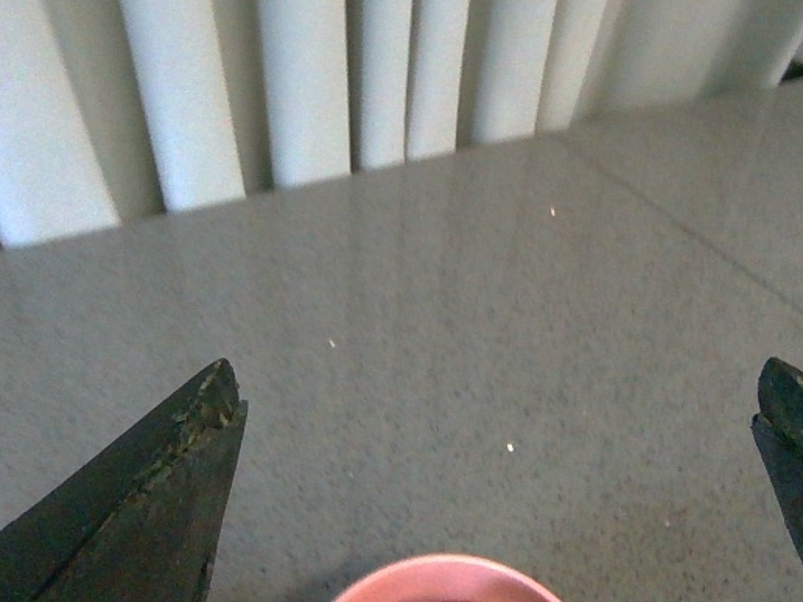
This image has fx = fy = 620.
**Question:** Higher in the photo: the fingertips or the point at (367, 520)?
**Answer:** The fingertips are higher in the photo.

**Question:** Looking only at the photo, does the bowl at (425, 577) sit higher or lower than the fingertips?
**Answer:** The bowl at (425, 577) is lower in the photo.

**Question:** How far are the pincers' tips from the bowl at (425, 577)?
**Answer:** The gap is 19.8 centimetres.

